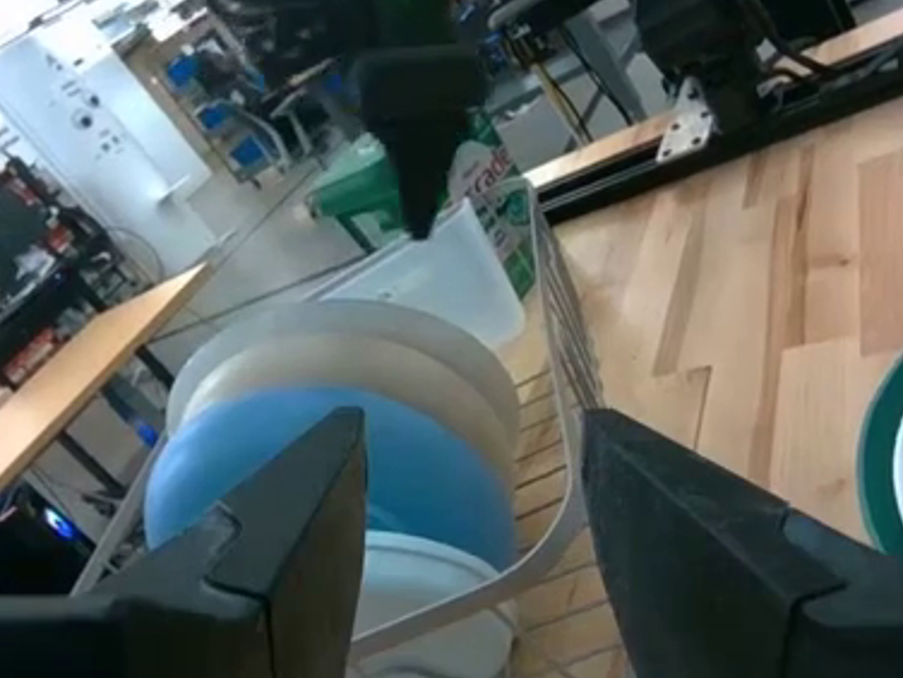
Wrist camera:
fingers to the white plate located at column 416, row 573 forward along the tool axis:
0.16 m
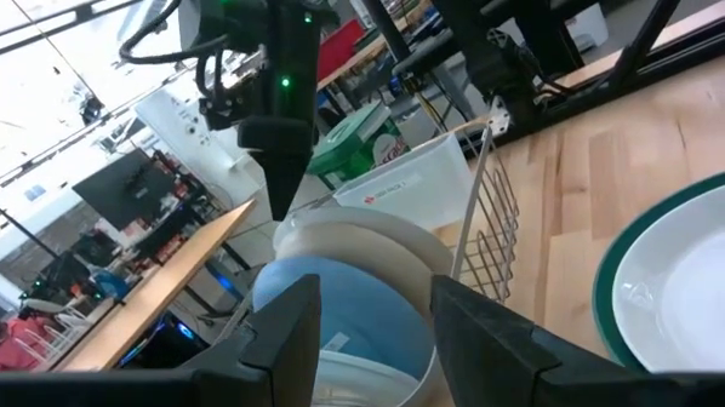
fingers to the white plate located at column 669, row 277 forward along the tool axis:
0.18 m
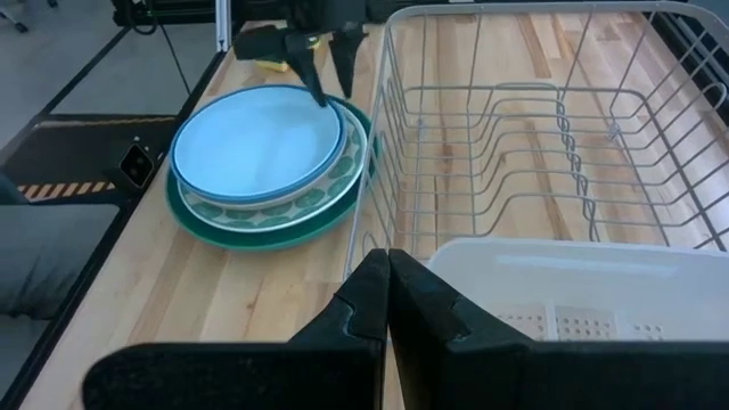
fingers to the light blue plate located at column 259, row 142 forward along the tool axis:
0.34 m
